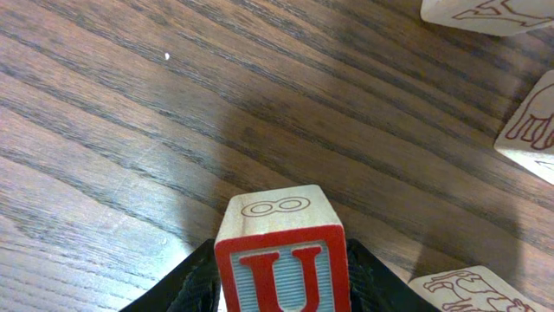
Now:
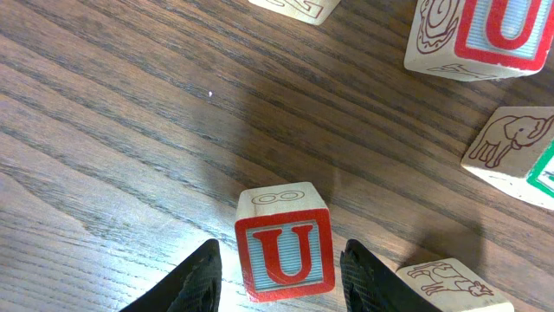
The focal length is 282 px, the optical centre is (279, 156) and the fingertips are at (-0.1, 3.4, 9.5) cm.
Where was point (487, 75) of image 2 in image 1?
[540, 19]
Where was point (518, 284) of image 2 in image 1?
out of view
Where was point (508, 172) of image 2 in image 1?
out of view
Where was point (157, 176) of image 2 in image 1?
[104, 163]
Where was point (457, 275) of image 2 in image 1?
[489, 289]
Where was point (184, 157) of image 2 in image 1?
[138, 139]
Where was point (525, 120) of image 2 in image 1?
out of view
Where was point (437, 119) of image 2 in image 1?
[464, 87]
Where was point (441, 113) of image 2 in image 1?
[470, 80]
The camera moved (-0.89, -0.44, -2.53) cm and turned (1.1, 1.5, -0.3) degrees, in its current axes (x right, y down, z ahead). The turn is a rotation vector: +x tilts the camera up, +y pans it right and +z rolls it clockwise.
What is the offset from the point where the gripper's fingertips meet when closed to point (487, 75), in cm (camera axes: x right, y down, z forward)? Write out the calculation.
Same point in image 1: (540, 19)
Lens distortion: small
With the camera's turn undone = (540, 19) rotated by (-1.1, -1.5, 0.3) degrees = (525, 30)
Shift in y = 30 - 75 = -45 px
Pixels from centre = 30 - 156 = -126 px
Depth = (focal length * move down - pixels from centre * move ahead) / shift = (282 * (-0.44) - (-126) * (-2.53)) / (-45) = (-124.08 - 318.78) / (-45) = -442.86 / (-45) = 9.8 cm
Right of the camera = (x - centre x) * depth / focal length = (487 - 279) * 9.8 / 282 = 7.2 cm
Down from the camera = (y - centre y) * depth / focal length = (75 - 156) * 9.8 / 282 = -2.8 cm
Offset = (right, down, depth) - fingertips = (7.2, -2.8, 9.8) - (-0.1, 3.4, 9.5) = (7.3, -6.2, 0.3) cm
Between the fingers? no
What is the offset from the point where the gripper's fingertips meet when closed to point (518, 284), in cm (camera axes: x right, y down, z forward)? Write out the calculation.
Same point in image 1: out of view, so can't triangulate
Depth by eye: about 13.4 cm
Right of the camera: about 11.5 cm
Down from the camera: about 6.2 cm
Offset = (right, down, depth) - fingertips = (11.5, 6.2, 13.4) - (-0.1, 3.4, 9.5) = (11.6, 2.8, 3.9) cm
Between the fingers? no
